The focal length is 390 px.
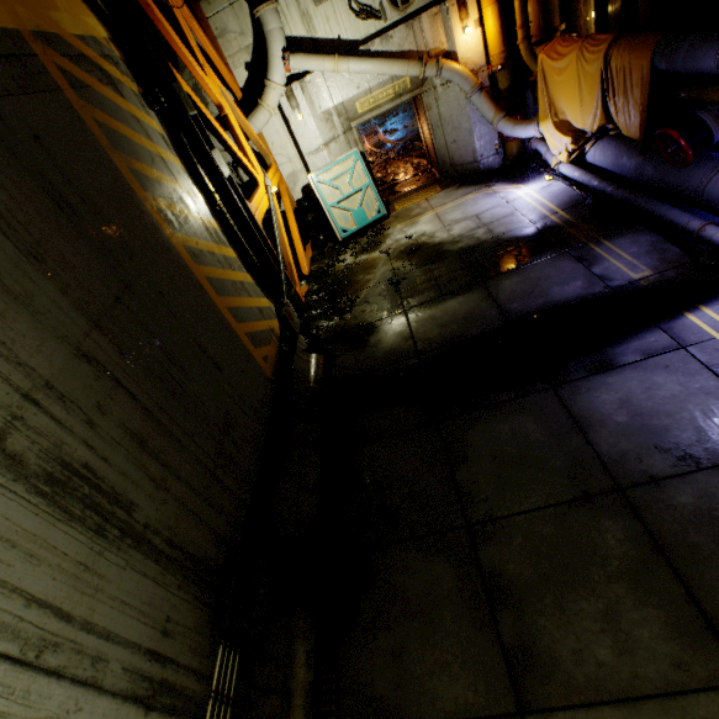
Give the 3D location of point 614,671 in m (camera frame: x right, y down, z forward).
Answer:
(1.89, 2.31, 2.97)

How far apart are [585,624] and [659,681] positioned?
1.66ft

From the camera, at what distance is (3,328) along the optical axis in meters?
2.41

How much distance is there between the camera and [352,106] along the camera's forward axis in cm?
1068

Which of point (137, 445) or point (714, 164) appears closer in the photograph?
point (137, 445)

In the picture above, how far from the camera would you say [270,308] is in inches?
274

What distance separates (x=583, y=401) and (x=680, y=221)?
12.0 feet

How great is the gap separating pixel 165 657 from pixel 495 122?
11.9m

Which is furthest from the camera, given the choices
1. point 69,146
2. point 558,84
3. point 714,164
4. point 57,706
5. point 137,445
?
point 558,84

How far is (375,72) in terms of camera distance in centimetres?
986

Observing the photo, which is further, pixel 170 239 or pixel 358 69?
pixel 358 69

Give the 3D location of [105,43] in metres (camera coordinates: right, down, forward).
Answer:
(-3.07, -3.80, 4.68)

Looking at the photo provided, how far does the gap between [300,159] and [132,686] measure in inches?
471

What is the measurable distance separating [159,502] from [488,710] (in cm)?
304

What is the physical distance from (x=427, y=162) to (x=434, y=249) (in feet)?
21.4

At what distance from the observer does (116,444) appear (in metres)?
2.92

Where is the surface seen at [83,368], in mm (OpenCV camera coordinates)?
(-2059, 64, 2866)

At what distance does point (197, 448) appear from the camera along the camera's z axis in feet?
12.5

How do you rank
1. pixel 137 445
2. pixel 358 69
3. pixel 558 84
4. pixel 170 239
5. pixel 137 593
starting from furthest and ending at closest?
pixel 358 69, pixel 558 84, pixel 170 239, pixel 137 445, pixel 137 593

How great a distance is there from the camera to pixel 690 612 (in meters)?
3.07

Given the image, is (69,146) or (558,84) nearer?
(69,146)

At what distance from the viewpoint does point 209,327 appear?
15.6 feet

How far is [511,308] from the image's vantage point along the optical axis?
656cm
